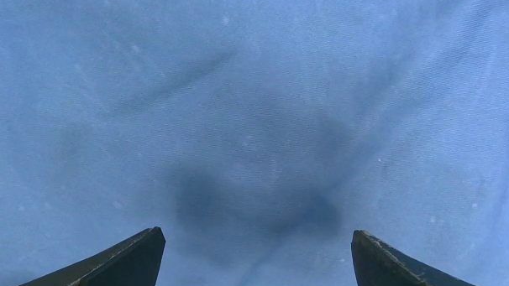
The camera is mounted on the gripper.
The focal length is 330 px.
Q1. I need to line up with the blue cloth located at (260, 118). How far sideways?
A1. Right: 0.1 inches.

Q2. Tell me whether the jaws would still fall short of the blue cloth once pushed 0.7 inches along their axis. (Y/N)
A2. Y.

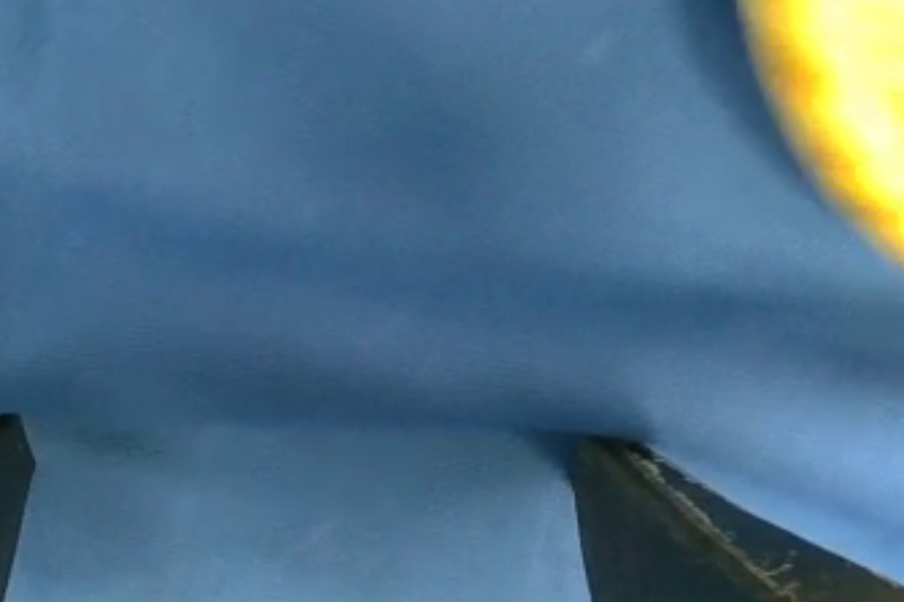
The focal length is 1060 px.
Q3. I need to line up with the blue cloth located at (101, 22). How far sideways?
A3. Left: 0.9 inches.

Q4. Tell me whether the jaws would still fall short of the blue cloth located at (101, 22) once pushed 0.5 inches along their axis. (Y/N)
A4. Y.

